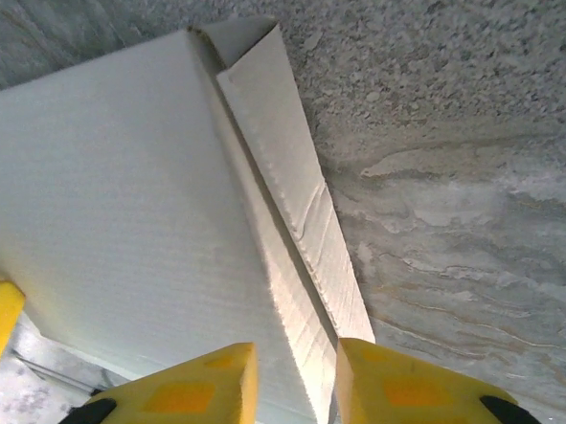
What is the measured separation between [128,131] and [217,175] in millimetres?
26

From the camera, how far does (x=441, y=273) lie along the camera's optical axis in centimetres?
12.2

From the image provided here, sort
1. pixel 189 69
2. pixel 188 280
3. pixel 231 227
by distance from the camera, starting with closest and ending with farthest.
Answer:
pixel 189 69
pixel 231 227
pixel 188 280

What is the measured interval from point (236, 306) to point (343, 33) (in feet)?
0.27

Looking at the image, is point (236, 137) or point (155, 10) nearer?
point (236, 137)

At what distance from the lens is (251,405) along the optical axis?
8.4cm

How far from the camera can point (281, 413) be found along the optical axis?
139mm

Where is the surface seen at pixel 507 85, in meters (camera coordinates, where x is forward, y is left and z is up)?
(0.081, -0.050, 0.028)

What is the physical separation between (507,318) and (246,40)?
0.12 m

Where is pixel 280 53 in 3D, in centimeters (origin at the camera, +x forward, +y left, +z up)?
(9.3, 0.1, 3.9)

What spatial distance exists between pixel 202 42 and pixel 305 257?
60 millimetres

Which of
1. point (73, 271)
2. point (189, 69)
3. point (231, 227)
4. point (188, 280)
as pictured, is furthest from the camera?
point (73, 271)

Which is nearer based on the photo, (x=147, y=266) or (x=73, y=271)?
(x=147, y=266)

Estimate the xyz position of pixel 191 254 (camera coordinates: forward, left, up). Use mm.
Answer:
(110, 27, -12)

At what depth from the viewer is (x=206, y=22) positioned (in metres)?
0.10

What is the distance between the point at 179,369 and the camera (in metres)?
0.08

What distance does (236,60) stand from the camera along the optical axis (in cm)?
7.9

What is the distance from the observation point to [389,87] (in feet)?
0.30

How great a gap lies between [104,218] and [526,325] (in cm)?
14.2

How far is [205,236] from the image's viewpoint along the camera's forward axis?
103 millimetres

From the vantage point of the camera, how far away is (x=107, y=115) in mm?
93

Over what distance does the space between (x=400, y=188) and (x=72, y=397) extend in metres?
0.75
